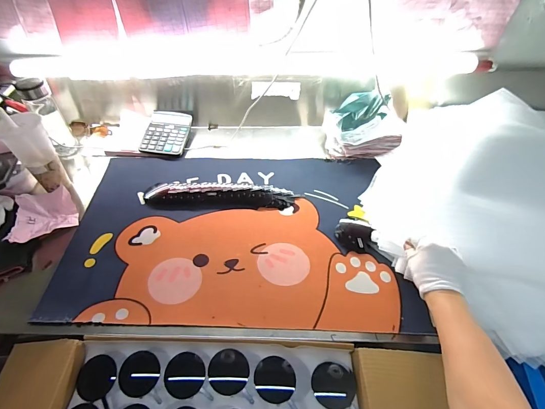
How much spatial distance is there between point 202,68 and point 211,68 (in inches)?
0.90

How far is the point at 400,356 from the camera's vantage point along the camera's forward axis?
47.8 centimetres

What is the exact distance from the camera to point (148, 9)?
65.8 cm

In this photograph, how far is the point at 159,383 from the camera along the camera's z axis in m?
0.457

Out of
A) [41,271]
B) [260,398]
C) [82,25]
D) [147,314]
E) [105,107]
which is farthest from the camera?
[105,107]

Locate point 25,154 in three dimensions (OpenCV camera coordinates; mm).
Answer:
(-543, -108, 624)

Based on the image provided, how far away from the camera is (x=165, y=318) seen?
51.1 cm

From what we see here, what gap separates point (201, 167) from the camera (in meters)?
0.784

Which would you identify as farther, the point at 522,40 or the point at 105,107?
the point at 105,107

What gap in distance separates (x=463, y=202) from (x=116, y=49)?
2.676 ft

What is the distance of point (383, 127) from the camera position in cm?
79.2

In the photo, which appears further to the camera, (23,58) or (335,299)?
(23,58)

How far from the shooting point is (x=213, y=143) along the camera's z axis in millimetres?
852

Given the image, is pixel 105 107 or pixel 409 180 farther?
pixel 105 107

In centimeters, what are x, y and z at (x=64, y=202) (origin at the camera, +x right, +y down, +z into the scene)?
(-47.1, -0.4, 65.3)

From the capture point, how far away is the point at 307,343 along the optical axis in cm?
50.7

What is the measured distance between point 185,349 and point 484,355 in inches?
16.31

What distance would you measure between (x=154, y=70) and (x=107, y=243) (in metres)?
0.437

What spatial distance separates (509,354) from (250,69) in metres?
0.759

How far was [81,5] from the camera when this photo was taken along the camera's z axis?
64.3 centimetres

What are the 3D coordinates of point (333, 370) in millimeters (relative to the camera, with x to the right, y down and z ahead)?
(113, 313, 587)

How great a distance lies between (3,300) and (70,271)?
15.3cm

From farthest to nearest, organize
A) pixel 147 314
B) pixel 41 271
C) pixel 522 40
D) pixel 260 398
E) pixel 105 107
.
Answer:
pixel 105 107 → pixel 522 40 → pixel 41 271 → pixel 147 314 → pixel 260 398
